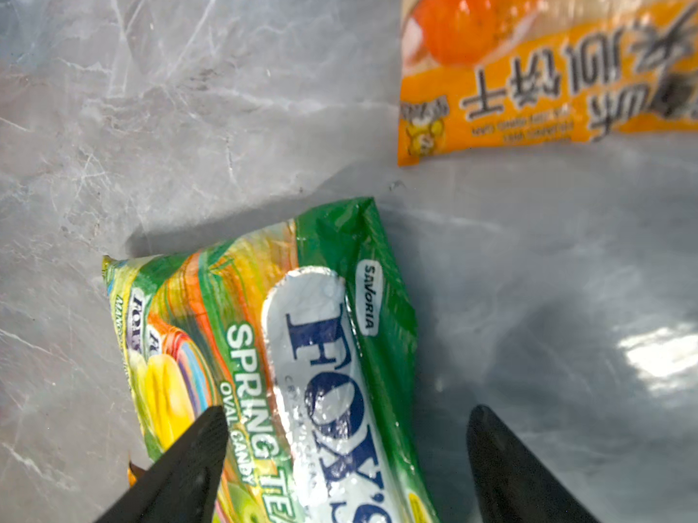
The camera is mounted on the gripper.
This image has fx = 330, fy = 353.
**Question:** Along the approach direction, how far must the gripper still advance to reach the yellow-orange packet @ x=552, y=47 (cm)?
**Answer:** 2.5 cm

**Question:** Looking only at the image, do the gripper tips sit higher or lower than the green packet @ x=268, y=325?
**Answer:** Lower

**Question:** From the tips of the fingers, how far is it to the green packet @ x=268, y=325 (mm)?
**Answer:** 35 mm

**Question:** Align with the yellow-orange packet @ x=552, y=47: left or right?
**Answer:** Right

